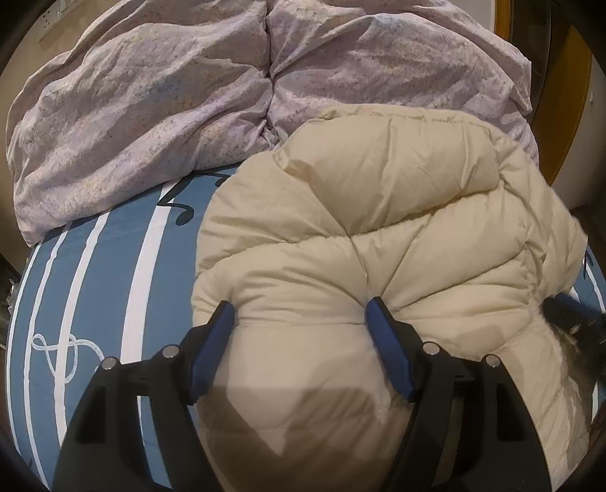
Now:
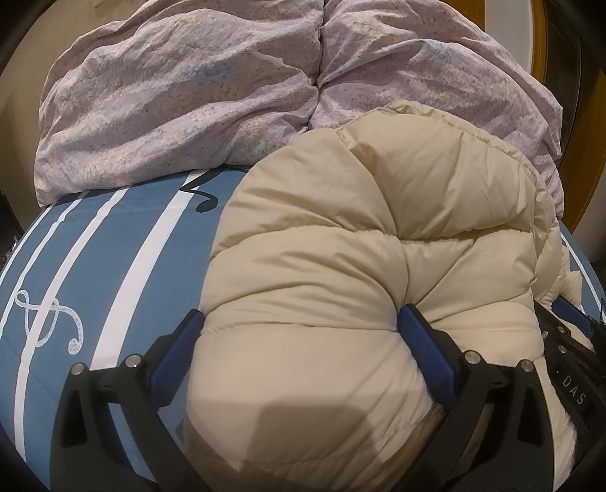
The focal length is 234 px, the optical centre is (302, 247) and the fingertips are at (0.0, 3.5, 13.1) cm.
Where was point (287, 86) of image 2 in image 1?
[239, 86]
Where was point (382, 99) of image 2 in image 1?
[335, 82]
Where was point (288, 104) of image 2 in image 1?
[244, 102]
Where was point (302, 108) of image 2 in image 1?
[258, 102]
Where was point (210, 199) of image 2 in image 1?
[186, 210]
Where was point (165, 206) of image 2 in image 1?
[147, 225]
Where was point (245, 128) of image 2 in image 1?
[207, 136]
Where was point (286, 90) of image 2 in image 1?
[239, 90]
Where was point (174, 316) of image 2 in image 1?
[178, 328]
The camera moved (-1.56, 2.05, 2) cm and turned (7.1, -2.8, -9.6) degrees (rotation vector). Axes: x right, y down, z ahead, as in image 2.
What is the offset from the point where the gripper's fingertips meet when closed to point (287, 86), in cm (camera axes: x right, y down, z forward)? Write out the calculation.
Match in image 1: (239, 86)
Lens distortion: too large to triangulate
Estimated depth ~ 24.8 cm
Right of the camera ~ -1.9 cm
Down from the camera ~ -20.6 cm
From the fingertips = (right, down, depth) - fingertips = (-1.9, -20.6, 24.8) - (0.0, 3.5, 13.1) = (-1.9, -24.1, 11.7) cm
Would closing now pinch that exact spot? no
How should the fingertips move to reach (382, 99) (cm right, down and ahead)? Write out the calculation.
Match in image 1: (335, 82)
Lens distortion: noticeable, but triangulation still works here
Without the rotation = (335, 82) rotated by (-7.1, 2.8, 9.6) degrees = (367, 129)
Shift in y = 129 - 99 = 30 px
Pixels from centre = 129 - 247 = -118 px
Depth = (focal length * move down - pixels from centre * move ahead) / shift = (234 * 2.05 - (-118) * 2) / 30 = (479.7 - (-236)) / 30 = 715.7 / 30 = 23.9 cm
Right of the camera ~ 10.1 cm
Down from the camera ~ -18.7 cm
From the fingertips = (right, down, depth) - fingertips = (10.1, -18.7, 23.9) - (0.0, 3.5, 13.1) = (10.1, -22.2, 10.8) cm
Would closing now pinch that exact spot? no
